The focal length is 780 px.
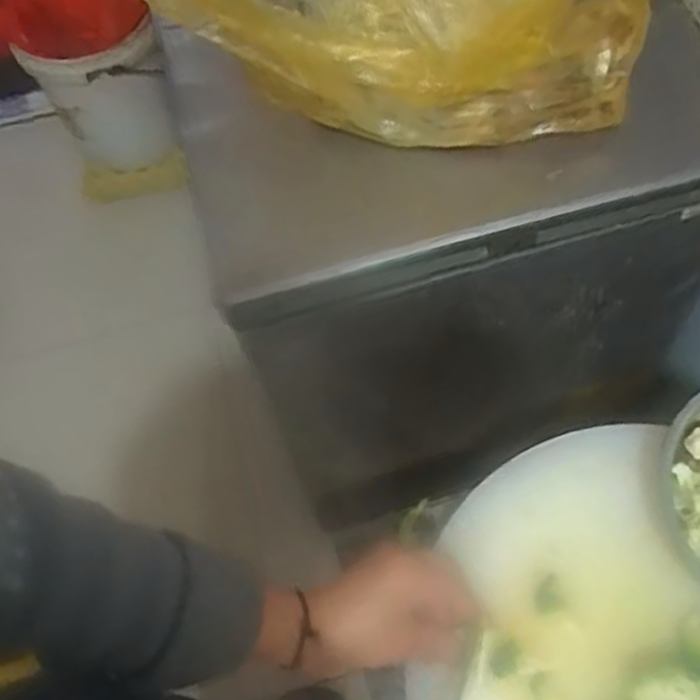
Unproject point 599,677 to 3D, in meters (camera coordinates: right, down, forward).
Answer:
(0.176, 0.230, 0.557)

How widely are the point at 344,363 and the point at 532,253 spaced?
0.763ft

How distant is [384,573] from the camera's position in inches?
20.03

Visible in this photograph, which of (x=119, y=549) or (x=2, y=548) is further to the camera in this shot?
(x=119, y=549)

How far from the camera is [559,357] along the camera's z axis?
1049 mm

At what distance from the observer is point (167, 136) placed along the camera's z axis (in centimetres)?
176.8

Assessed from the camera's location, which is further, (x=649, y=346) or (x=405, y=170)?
(x=649, y=346)

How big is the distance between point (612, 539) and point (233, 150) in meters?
0.537

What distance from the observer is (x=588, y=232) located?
79.5 centimetres

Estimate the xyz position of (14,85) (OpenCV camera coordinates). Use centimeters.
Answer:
(-81.4, -64.6, 191.1)

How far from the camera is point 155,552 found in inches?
18.38

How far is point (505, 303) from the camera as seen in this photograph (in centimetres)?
86.1

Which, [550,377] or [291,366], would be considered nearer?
[291,366]

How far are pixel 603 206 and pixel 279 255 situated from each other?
13.72 inches

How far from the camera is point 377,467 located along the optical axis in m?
1.189

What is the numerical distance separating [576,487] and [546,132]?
14.35 inches

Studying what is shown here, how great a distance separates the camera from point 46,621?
0.419 meters

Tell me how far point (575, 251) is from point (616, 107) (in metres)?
0.150

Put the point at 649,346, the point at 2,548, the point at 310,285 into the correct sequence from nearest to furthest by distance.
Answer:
the point at 2,548
the point at 310,285
the point at 649,346

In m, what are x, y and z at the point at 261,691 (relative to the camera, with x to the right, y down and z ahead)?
(-0.148, 0.573, 1.349)

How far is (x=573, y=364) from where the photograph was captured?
107.4 centimetres

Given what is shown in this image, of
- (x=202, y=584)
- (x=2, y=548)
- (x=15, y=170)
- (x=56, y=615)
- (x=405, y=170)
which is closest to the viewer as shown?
(x=2, y=548)

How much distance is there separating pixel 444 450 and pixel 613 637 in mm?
634
